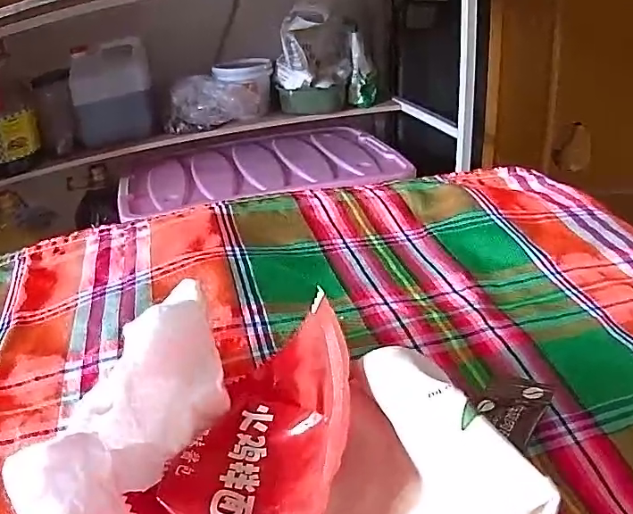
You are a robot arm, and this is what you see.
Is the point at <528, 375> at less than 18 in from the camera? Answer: yes
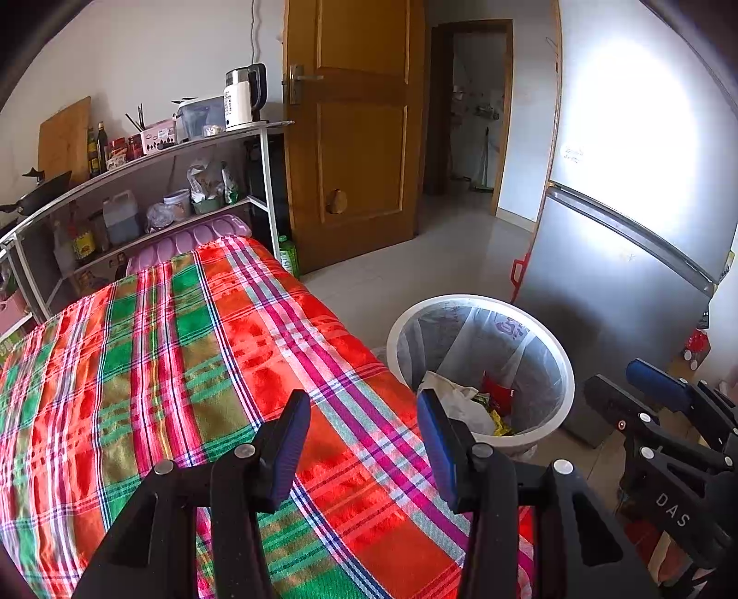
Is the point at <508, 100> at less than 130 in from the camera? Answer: yes
